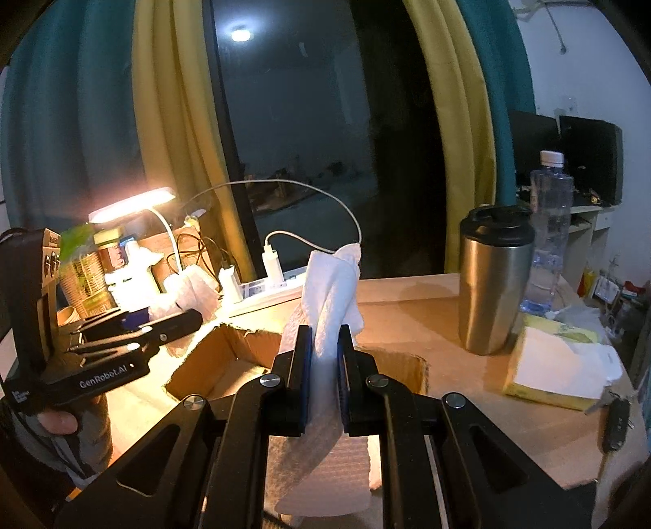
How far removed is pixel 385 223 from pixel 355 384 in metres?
0.851

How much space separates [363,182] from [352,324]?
2.519 ft

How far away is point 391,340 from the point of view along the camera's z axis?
32.1 cm

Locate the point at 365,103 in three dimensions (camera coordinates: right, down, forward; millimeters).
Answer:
(152, -561, 722)

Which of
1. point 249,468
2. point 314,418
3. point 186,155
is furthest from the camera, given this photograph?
point 186,155

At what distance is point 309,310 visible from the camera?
0.131m

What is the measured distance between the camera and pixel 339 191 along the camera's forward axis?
816 millimetres

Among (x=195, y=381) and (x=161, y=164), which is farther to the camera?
(x=161, y=164)

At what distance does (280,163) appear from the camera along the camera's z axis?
73.9 cm

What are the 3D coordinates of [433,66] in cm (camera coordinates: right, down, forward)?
(34.6, -61.7, 52.9)

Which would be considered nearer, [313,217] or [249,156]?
[249,156]

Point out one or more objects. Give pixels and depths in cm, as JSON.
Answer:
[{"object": "white towel", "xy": [332, 301], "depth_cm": 12.9}, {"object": "steel tumbler", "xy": [494, 281], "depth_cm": 20.4}]

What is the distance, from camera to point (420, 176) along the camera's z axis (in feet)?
2.641

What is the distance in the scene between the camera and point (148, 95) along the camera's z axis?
39.3 cm

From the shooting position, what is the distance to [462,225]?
9.23 inches

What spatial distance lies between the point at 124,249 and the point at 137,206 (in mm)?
187

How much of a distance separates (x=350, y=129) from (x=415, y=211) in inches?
14.65

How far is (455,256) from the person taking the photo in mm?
793
